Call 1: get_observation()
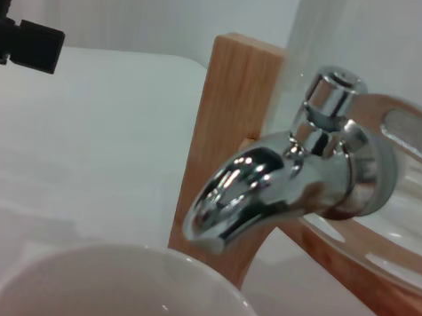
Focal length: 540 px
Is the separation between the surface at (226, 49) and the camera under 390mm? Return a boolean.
true
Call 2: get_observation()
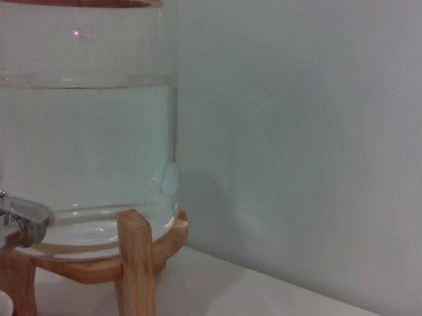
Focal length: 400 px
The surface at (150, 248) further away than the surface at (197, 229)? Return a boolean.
false
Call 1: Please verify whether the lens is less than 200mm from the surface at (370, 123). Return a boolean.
true
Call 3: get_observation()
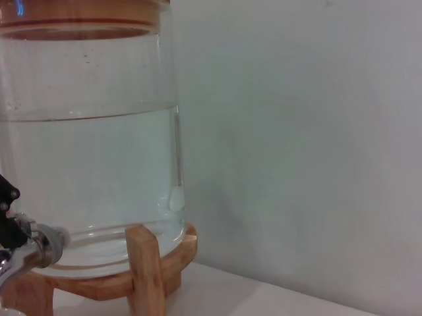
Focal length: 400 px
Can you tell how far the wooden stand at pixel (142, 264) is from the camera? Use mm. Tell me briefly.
Somewhere near 285mm.
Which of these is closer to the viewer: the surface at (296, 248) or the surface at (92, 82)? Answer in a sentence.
The surface at (92, 82) is the nearer one.
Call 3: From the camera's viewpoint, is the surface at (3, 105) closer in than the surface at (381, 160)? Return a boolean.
true
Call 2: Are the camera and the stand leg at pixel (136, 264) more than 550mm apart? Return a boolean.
false
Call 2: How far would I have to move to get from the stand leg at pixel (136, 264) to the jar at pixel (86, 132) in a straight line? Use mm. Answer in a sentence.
My estimate is 101mm.
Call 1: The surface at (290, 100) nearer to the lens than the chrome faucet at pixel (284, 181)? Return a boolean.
false
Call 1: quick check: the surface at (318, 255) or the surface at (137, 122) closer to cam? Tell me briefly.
Looks like the surface at (318, 255).
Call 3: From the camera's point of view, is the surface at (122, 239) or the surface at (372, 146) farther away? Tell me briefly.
Looks like the surface at (372, 146).
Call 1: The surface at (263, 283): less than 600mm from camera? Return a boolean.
true
